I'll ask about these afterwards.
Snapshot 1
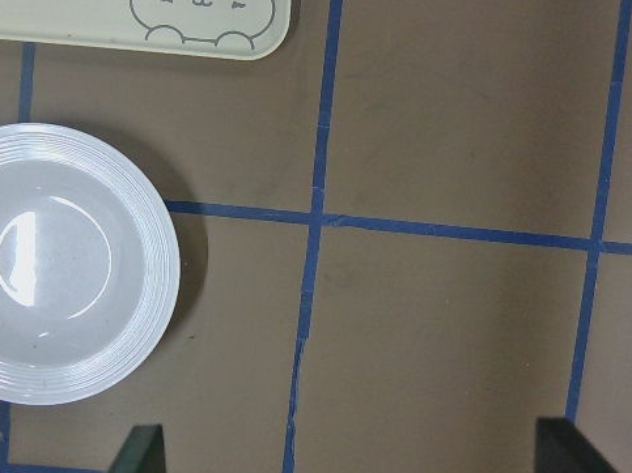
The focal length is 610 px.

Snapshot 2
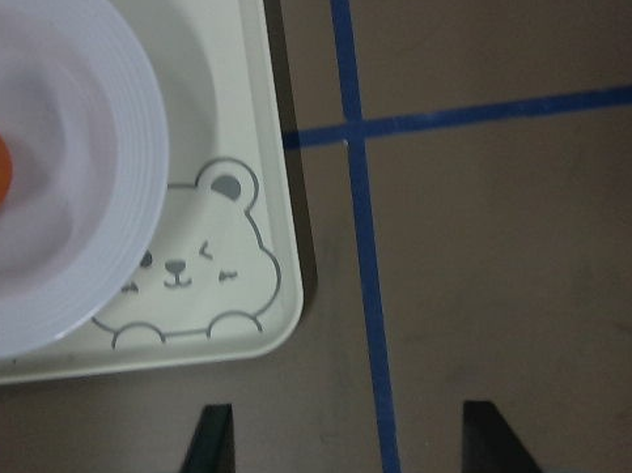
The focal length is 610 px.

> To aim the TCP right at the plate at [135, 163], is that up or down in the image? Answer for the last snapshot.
up
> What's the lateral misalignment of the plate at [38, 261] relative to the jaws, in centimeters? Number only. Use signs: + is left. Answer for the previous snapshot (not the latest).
+23.0
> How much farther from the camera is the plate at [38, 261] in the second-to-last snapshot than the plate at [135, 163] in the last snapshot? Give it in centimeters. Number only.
16.5
